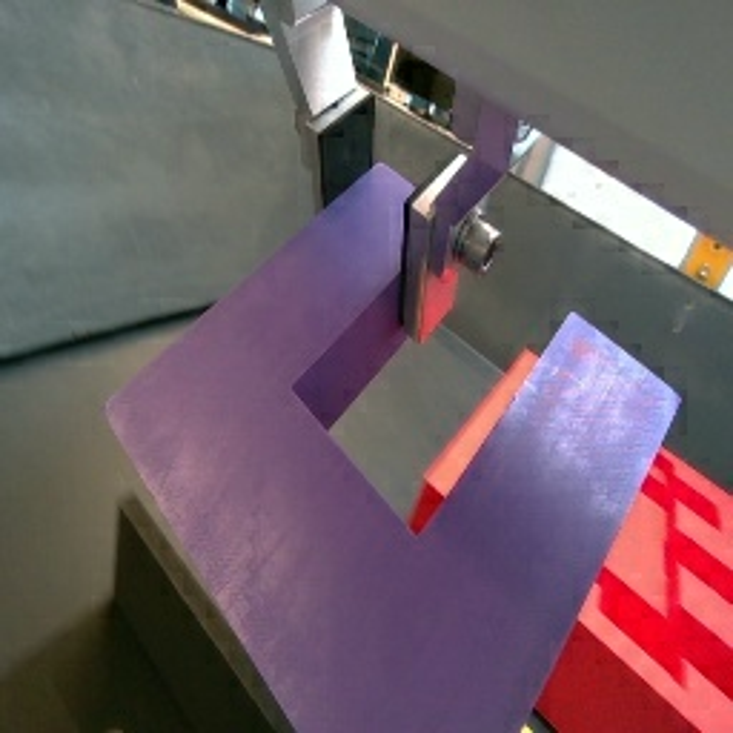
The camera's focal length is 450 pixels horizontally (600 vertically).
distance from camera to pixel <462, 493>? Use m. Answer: Close to 0.131 m.
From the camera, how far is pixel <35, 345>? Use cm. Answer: The camera is 27.3 cm from pixel <35, 345>.
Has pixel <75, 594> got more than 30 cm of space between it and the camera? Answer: no
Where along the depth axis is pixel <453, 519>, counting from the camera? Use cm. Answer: 12.7 cm, roughly.
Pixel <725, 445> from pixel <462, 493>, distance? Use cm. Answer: ~42.5 cm
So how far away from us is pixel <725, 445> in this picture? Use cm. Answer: Pixel <725, 445> sits about 41.5 cm away.
